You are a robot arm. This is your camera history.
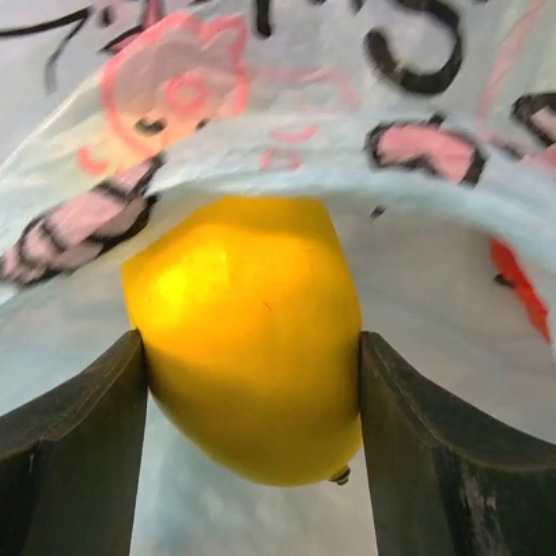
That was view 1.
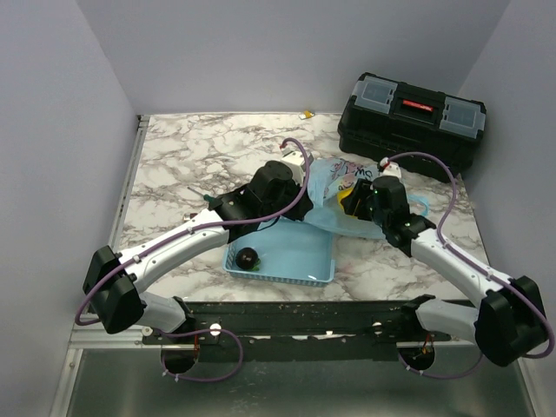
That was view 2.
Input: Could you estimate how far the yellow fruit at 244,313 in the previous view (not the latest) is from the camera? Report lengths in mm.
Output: 122
